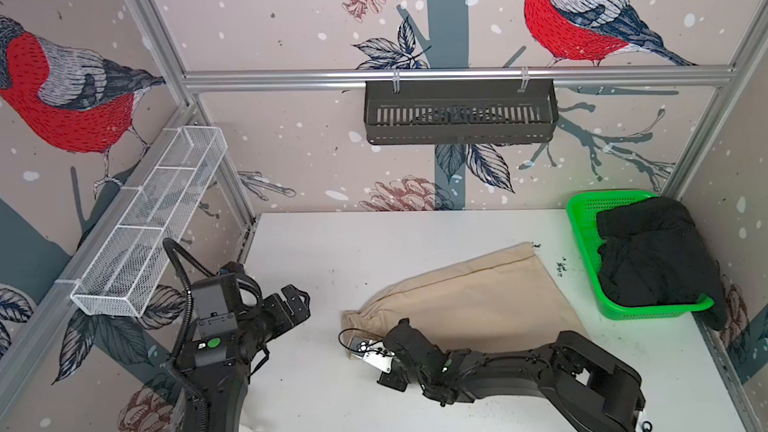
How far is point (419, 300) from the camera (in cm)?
101.4
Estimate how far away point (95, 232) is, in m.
0.706
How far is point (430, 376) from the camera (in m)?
0.724
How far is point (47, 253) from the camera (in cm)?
67.5
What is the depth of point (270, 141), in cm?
108.6
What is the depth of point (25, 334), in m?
0.582
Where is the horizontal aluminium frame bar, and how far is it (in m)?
(383, 78), 0.919 m
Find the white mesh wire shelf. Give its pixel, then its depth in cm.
(123, 276), 71.1 cm
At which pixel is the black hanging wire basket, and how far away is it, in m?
(415, 111), 0.953 m
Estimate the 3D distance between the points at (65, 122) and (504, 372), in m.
0.772
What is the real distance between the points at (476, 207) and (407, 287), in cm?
34.4
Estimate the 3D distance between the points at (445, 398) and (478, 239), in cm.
56.8
